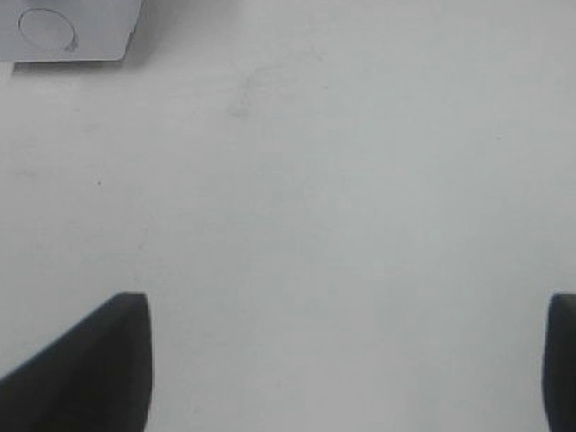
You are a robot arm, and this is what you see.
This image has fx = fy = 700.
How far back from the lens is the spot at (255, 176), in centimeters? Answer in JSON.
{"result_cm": 46.6}
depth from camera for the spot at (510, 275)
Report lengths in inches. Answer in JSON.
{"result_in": 16.2}
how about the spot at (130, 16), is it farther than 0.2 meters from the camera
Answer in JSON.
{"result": true}
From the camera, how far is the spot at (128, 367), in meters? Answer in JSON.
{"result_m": 0.110}
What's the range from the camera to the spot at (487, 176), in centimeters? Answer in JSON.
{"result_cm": 45.8}
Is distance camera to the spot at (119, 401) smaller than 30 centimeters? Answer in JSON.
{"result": true}
